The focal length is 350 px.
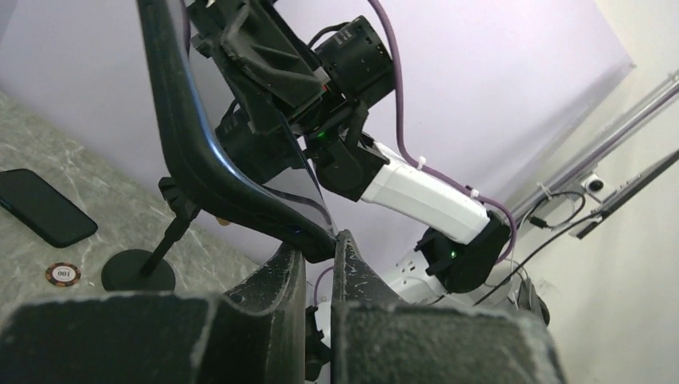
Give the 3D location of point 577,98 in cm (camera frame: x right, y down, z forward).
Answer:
(52.6, -21.0, 75.3)

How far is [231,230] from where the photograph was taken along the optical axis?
0.78 meters

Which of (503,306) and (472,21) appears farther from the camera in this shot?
(503,306)

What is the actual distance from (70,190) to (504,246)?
0.70 m

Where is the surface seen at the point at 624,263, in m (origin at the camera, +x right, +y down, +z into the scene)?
(0.872, 0.212, 1.043)

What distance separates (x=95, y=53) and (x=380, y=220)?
665 millimetres

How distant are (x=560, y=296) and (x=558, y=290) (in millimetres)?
28

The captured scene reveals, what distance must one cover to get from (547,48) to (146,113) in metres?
0.83

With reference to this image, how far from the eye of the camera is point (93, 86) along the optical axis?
0.68m

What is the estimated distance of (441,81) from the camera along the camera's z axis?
70.0cm

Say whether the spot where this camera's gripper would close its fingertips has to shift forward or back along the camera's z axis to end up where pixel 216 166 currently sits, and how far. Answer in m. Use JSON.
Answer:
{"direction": "back", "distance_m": 0.072}

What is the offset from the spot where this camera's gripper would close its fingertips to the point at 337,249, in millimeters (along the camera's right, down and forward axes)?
(6, 1, -34)

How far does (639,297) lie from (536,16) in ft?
3.24

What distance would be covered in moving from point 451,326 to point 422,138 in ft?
2.45

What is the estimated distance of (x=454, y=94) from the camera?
714 millimetres

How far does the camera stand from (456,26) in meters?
0.66

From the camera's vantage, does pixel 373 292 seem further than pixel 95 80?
No

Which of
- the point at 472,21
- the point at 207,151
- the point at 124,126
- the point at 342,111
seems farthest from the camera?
the point at 124,126

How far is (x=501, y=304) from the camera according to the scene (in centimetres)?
82.7

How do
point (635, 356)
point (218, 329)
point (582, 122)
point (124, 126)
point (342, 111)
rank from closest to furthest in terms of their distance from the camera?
1. point (218, 329)
2. point (342, 111)
3. point (124, 126)
4. point (582, 122)
5. point (635, 356)

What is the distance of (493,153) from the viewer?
77.5 cm

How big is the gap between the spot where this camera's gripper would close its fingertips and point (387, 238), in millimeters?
678

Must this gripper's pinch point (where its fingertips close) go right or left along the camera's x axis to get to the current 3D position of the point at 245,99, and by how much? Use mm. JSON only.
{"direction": "left", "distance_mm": 41}

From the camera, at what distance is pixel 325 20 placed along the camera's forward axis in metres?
0.63

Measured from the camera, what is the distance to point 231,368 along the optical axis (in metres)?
0.04

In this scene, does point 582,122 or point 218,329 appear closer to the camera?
point 218,329

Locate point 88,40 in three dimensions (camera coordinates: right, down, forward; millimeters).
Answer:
(-472, -291, 645)
